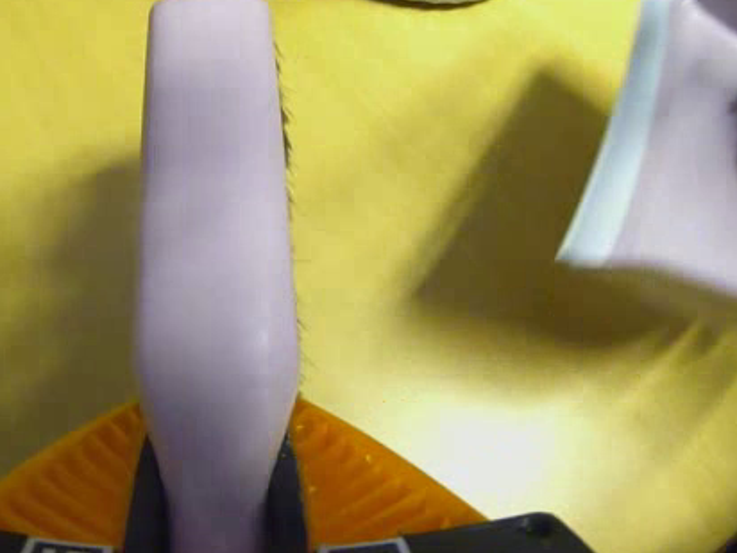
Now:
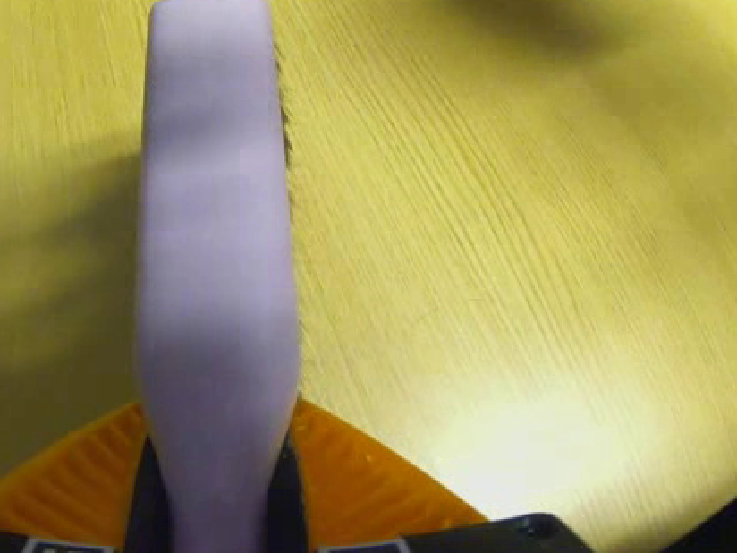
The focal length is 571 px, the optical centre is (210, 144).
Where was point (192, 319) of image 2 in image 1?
moved
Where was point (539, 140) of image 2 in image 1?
[401, 341]
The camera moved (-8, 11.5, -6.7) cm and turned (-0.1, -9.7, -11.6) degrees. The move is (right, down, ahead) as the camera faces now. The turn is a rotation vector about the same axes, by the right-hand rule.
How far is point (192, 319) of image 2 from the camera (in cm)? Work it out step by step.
Same point in image 1: it moved, so can't triangulate
Estimated depth ~ 11.0 cm
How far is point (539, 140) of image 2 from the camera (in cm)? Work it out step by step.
Same point in image 1: (401, 341)
Lens distortion: too large to triangulate
Estimated depth ~ 27.1 cm
